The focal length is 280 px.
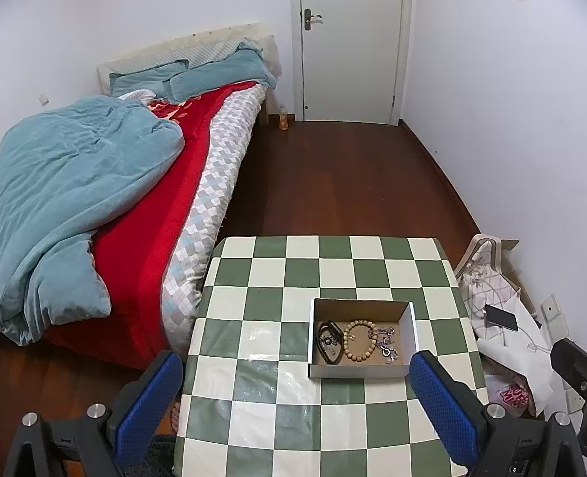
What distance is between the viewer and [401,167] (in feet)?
5.84

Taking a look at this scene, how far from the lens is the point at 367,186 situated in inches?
63.38

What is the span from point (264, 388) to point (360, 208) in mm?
1194

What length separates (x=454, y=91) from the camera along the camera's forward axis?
130.8 cm

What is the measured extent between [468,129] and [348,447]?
63.07 inches

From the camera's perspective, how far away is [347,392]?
41.0cm

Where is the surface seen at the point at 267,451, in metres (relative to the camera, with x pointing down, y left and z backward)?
(0.335, 0.042, -0.342)

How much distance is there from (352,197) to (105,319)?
1331 mm

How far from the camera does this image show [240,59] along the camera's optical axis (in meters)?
1.74

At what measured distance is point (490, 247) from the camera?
2.749ft

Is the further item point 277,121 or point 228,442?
point 277,121

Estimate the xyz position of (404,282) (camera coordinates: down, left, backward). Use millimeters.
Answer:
(94, -247, -572)

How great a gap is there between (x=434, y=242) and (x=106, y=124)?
1323 millimetres

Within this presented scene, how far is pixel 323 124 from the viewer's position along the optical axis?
2321mm

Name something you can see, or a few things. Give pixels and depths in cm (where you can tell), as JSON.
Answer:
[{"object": "green-and-white checked table", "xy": [274, 416], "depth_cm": 38.5}, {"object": "small open cardboard box", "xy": [411, 326], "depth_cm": 42.5}, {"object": "closed white door", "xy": [351, 42], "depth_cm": 180.4}, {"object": "black bracelet", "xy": [329, 344]}, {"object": "bed", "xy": [121, 236], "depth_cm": 62.1}, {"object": "wooden bead bracelet", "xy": [361, 340]}]

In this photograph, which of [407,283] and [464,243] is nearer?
[407,283]

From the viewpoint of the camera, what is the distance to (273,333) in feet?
1.63

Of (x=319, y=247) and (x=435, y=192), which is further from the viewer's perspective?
(x=435, y=192)
